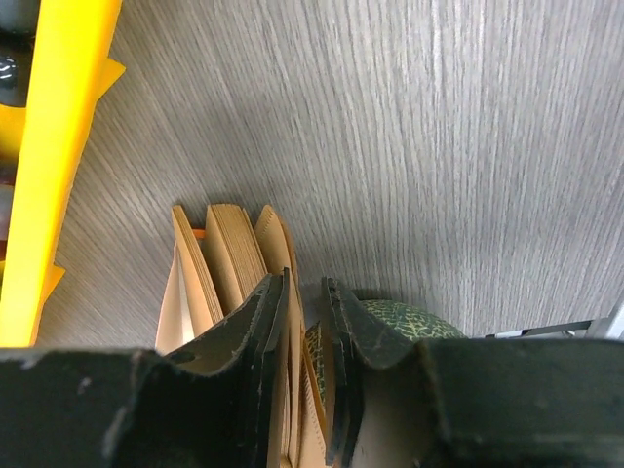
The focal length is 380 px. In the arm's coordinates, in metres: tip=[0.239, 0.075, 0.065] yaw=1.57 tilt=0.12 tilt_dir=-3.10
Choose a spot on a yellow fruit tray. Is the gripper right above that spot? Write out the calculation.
Yellow fruit tray: at (44, 134)
Spot straight below the gripper: (305, 196)
Offset right in the image ≈ -0.066 m
Offset up in the image ≈ 0.068 m
Image right, in the arm's axes = (cos(yaw), sin(yaw)) = (cos(1.57), sin(1.57)) = (0.001, 1.000)
Image up, in the arm's axes = (-sin(yaw), cos(yaw)) = (-1.000, 0.001)
Move = offset right × image right + offset up × image up = -0.066 × (0.001, 1.000) + 0.068 × (-1.000, 0.001) = (-0.068, -0.066) m
New position = tip + move = (0.239, 0.075) + (-0.068, -0.066) = (0.171, 0.009) m
Distance to move = √((-0.068)² + (-0.066)²) = 0.095 m
Lined up (within 0.02 m)? 0.095 ≥ 0.02, so no
